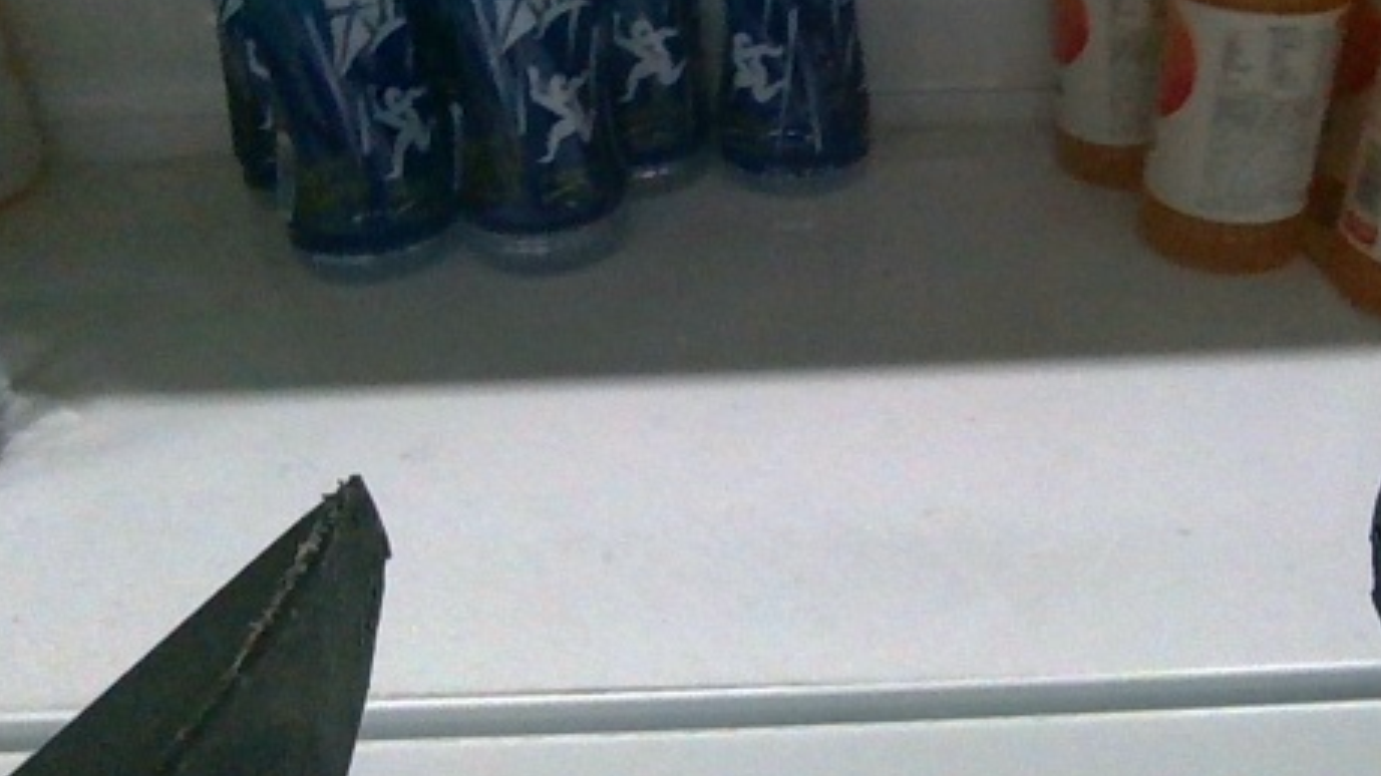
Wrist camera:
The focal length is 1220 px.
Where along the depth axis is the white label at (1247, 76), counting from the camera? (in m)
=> 0.433 meters
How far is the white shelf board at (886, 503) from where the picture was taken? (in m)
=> 0.364 meters
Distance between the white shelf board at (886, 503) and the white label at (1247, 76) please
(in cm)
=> 20.7 centimeters
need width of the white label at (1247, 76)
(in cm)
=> 5.7 centimeters
